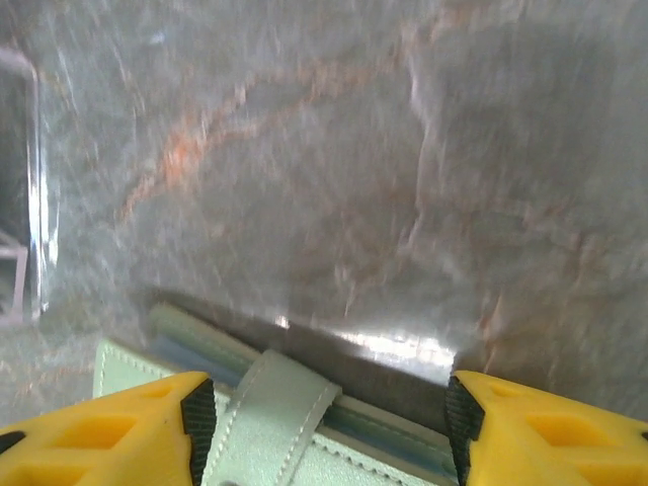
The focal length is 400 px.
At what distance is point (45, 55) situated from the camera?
11.0 centimetres

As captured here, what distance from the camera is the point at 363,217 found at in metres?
0.088

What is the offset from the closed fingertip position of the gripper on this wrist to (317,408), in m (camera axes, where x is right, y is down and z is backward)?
(-0.003, 0.005, 0.000)

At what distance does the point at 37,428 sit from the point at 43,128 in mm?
94

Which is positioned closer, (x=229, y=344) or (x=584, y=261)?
(x=584, y=261)

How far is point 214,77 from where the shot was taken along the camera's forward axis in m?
0.092

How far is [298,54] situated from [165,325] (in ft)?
0.285

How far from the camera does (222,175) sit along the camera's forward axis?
0.327 feet

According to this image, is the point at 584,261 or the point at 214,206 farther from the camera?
the point at 214,206

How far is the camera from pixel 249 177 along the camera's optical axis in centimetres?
9.7

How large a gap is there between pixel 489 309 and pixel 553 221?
0.022 metres

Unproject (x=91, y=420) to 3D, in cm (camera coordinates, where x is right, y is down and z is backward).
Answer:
(-4.2, 3.2, -6.9)

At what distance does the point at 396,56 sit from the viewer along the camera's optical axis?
7.6 cm

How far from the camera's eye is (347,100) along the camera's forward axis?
8.2 centimetres

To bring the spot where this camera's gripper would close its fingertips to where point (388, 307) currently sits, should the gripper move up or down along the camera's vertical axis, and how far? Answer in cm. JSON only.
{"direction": "up", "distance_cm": 1.9}

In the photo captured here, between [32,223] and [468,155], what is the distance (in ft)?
0.462

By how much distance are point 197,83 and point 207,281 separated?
53 mm

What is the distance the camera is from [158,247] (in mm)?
116

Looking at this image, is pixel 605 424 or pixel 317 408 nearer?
pixel 605 424

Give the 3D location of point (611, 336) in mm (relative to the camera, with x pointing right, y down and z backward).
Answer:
(55, 19, -76)

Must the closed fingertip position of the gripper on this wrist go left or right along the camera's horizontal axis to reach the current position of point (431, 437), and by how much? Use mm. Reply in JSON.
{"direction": "right", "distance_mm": 24}

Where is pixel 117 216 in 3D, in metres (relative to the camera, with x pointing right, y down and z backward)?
(-0.063, -0.007, -0.118)

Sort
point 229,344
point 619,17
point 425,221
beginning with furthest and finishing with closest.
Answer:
point 229,344, point 425,221, point 619,17

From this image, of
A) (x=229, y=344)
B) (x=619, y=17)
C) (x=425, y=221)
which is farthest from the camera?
(x=229, y=344)

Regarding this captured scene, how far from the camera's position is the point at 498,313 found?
83 mm

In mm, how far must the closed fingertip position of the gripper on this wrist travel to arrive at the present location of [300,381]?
9

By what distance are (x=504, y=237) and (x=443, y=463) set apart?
0.055 metres
